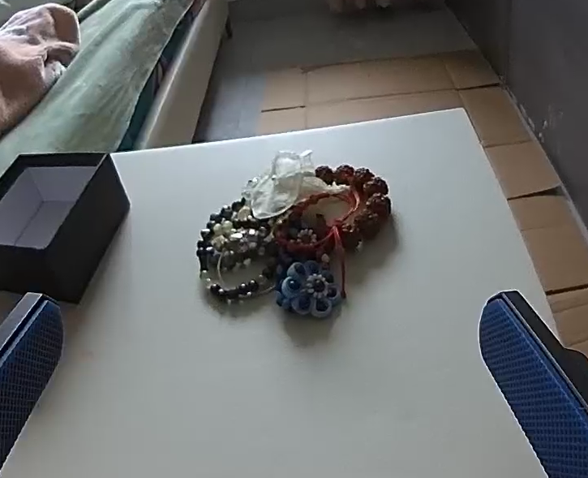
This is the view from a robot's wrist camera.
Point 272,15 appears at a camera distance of 1.823 metres.
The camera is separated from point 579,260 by 0.829 metres.
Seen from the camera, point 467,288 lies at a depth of 0.317 metres.
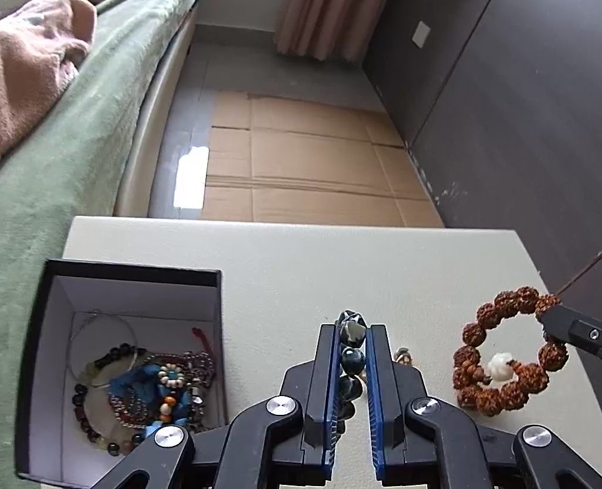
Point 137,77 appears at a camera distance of 0.470 metres.
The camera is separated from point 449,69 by 0.986 metres.
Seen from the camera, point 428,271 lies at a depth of 0.301 metres.
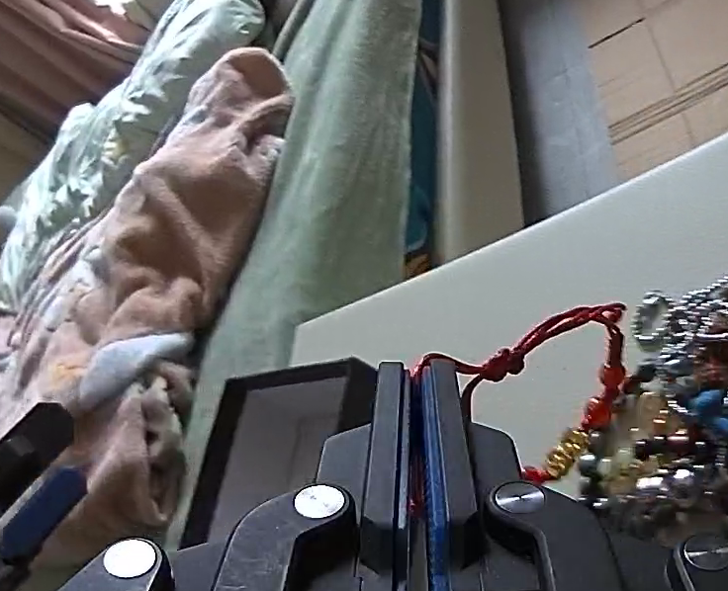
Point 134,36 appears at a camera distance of 1.871 metres.
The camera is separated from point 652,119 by 0.850 metres.
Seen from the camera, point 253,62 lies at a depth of 0.680 metres.
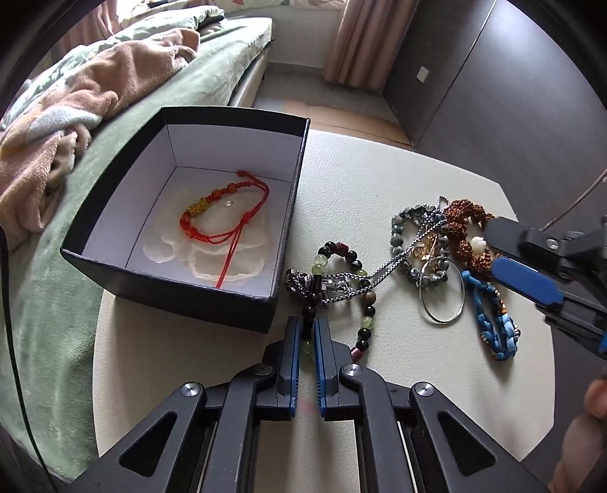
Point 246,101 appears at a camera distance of 0.651 metres.
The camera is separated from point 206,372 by 0.108 metres.
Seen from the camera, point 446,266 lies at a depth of 0.157 metres.
